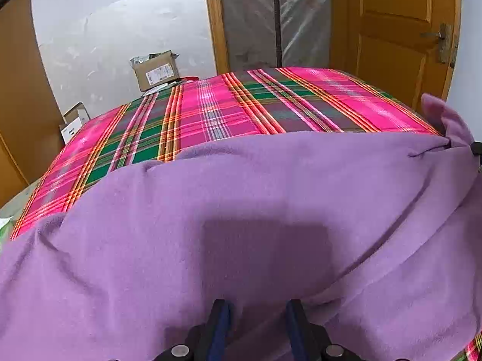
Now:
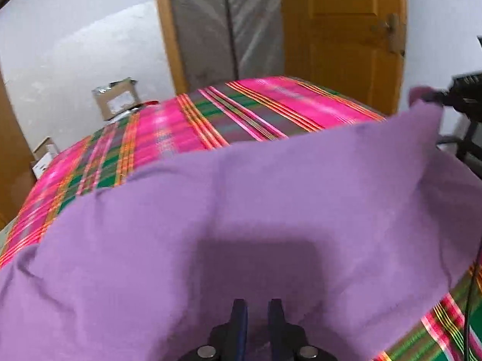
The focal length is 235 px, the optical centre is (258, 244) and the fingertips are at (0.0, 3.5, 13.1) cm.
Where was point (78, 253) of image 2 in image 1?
[113, 229]
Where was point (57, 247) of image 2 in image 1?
[88, 220]
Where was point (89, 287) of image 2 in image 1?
[126, 269]
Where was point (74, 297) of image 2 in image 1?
[105, 278]
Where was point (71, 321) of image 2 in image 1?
[99, 305]
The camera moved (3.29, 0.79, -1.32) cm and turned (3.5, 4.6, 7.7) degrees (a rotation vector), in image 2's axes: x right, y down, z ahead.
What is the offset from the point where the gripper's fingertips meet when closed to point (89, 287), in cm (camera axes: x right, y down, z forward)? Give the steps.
Match in image 1: (126, 269)
Lens distortion: too large to triangulate
Depth ≈ 13.7 cm
Right of the camera ≈ -12.4 cm
Down from the camera ≈ 3.1 cm
Offset = (right, down, depth) − fingertips = (-12.4, 3.1, 13.7) − (0.0, 3.5, 13.1) = (-12.4, -0.4, 0.6) cm
Between the fingers? no
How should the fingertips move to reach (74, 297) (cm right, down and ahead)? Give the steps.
Match in image 1: (105, 278)
Lens distortion: too large to triangulate
Depth ≈ 13.7 cm
Right of the camera ≈ -14.2 cm
Down from the camera ≈ 4.1 cm
Offset = (right, down, depth) − fingertips = (-14.2, 4.1, 13.7) − (0.0, 3.5, 13.1) = (-14.2, 0.6, 0.6) cm
Between the fingers? no
